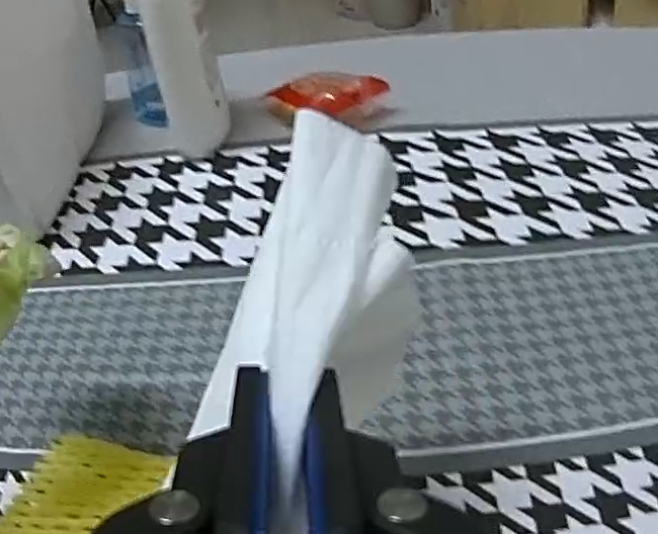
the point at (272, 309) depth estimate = 13 cm.
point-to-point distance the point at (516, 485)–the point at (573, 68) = 36 cm.
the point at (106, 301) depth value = 30 cm.
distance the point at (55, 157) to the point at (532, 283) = 29 cm.
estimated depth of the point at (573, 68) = 45 cm.
